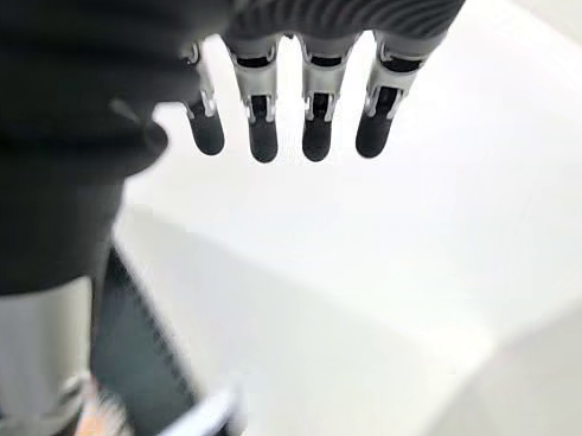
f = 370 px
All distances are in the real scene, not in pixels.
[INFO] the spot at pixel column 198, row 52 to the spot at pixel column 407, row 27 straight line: 6.2 cm
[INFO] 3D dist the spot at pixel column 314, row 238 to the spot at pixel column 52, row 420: 78.1 cm
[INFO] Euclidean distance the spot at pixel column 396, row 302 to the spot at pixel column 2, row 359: 79.2 cm
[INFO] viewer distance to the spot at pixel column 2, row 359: 5.8 cm
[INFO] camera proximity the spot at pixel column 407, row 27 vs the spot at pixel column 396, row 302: the spot at pixel column 407, row 27
